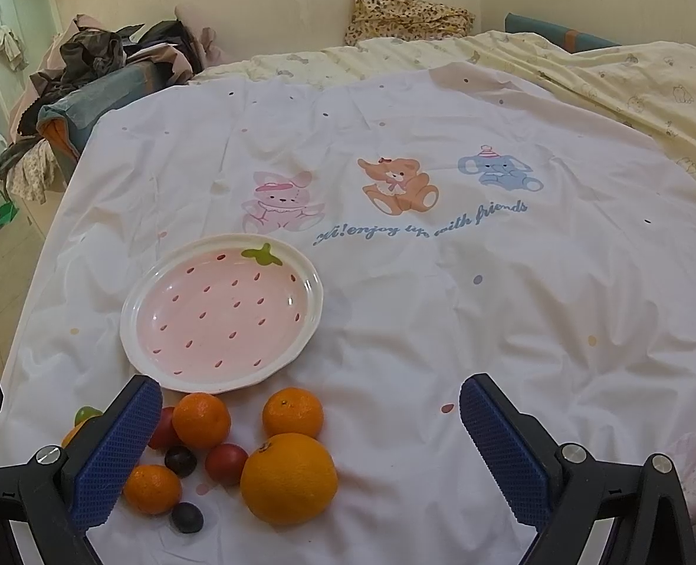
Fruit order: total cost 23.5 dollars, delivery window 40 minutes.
Distance from pixel column 597, row 135 to the white sheet at column 443, row 343? Reply in plain English.

The vector from the white sheet at column 443, row 343 to pixel column 597, row 135 has a length of 60.7 centimeters.

Please compute the straight-line distance between the empty strawberry plate at column 307, row 288 and pixel column 214, row 324. Reply in plain English.

In the real scene, the empty strawberry plate at column 307, row 288 and pixel column 214, row 324 are separated by 9.8 centimeters, point to point.

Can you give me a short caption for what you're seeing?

Assorted round fruits lie near a pink plate on a white cloth printed with cartoon animals, between two gripper fingers.

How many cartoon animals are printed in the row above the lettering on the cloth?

Three animals.

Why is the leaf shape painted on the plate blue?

It isn't blue; it's green.

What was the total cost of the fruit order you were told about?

The fruit order cost 23.5 dollars in total.

